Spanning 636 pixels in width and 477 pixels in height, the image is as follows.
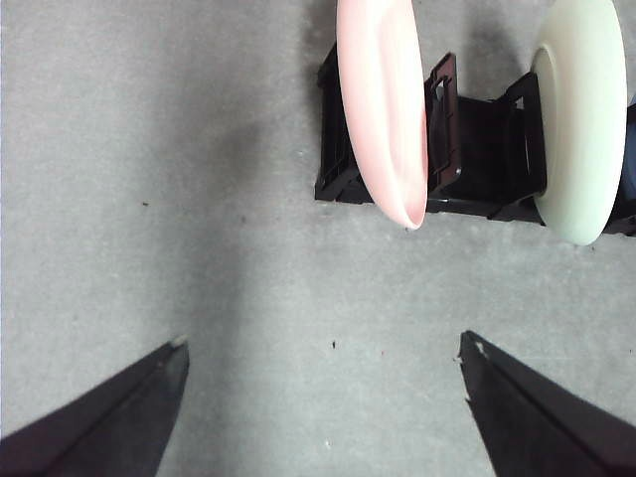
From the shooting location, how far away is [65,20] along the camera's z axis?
351 mm

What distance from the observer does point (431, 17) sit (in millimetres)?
467

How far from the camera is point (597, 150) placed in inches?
11.18

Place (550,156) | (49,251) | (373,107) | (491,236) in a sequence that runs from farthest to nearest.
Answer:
(491,236) → (550,156) → (49,251) → (373,107)

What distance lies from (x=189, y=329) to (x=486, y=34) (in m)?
0.424

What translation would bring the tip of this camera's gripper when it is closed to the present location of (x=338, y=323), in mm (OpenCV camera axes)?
(10, 39, 244)

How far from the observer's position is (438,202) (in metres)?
0.399

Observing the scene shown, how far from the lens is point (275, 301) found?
1.163 ft

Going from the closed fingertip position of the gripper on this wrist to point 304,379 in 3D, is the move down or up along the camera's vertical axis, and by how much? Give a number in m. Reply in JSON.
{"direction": "down", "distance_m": 0.079}

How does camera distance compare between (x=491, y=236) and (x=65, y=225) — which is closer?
(x=65, y=225)

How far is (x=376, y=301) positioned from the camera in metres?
0.381

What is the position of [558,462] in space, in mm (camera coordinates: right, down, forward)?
(40, 39, 78)

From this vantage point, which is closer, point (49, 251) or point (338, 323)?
point (49, 251)

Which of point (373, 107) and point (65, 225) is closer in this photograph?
point (373, 107)

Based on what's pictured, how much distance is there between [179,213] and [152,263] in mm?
43

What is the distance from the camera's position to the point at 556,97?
317mm

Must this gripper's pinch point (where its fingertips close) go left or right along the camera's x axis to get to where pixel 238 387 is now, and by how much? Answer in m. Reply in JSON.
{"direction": "left", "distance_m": 0.065}

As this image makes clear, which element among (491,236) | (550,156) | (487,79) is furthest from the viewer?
(487,79)

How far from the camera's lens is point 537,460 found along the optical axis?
85 mm

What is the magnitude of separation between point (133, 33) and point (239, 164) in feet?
0.441

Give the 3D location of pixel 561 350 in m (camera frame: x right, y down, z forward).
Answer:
(0.223, 0.105, 0.429)

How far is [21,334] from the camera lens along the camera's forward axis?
29.8 centimetres

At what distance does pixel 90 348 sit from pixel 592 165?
35.3 cm

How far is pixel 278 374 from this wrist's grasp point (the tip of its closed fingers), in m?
0.236

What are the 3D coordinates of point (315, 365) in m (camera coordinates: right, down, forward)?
(-0.008, 0.099, 0.354)

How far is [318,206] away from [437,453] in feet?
0.741

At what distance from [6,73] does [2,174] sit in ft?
0.257
